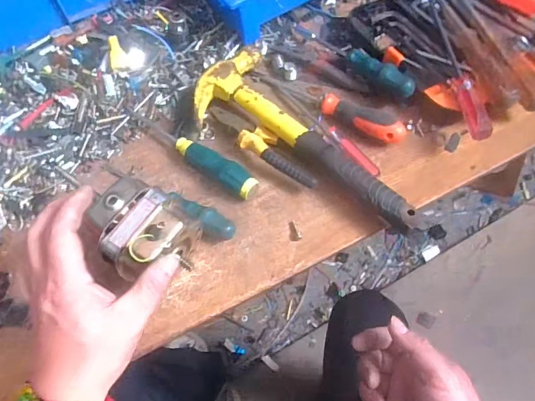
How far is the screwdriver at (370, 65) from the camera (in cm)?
50.8
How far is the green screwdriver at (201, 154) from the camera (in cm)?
46.5
